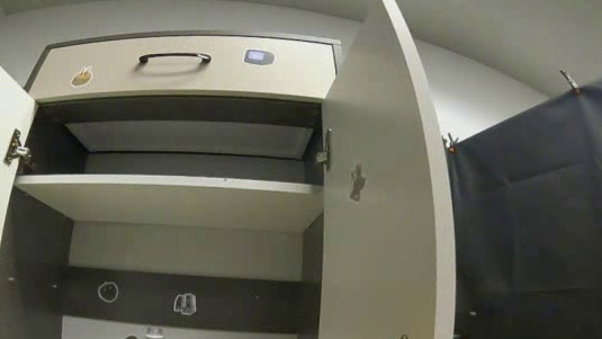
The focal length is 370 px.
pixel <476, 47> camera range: 91.8 in
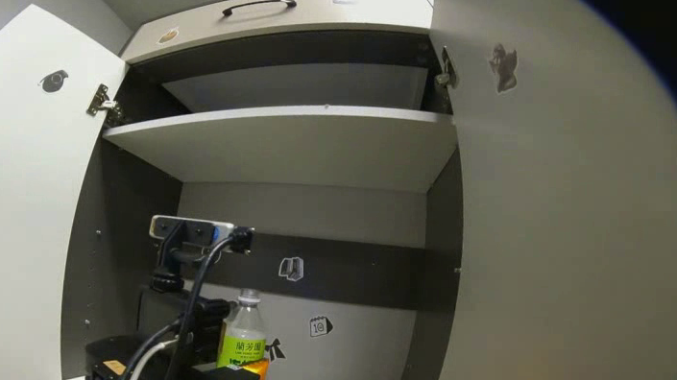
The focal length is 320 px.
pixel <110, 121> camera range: 14.3 in
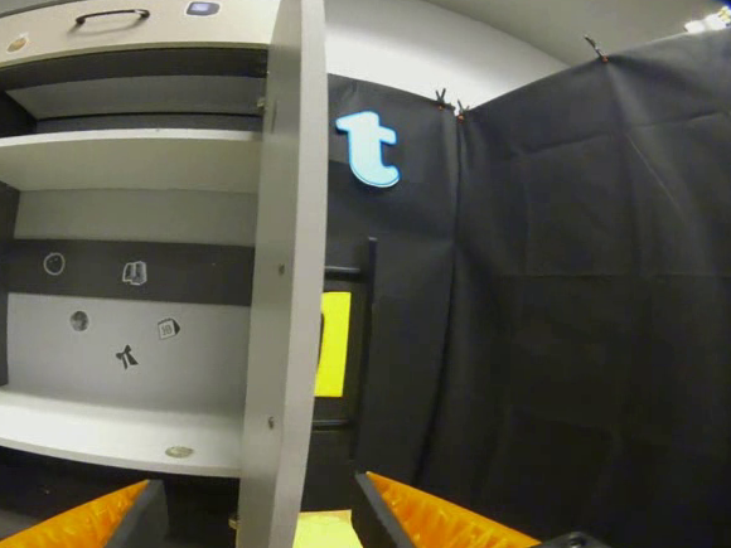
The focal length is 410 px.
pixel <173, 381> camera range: 23.7 in
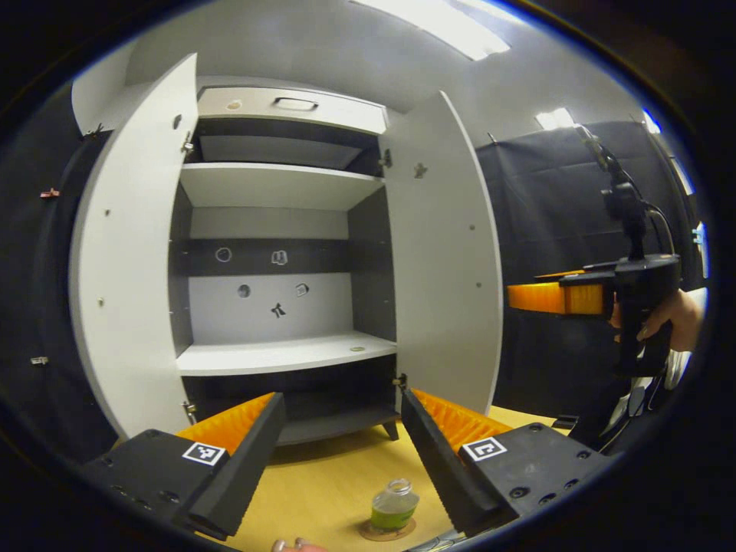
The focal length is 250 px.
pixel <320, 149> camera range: 25.3 in
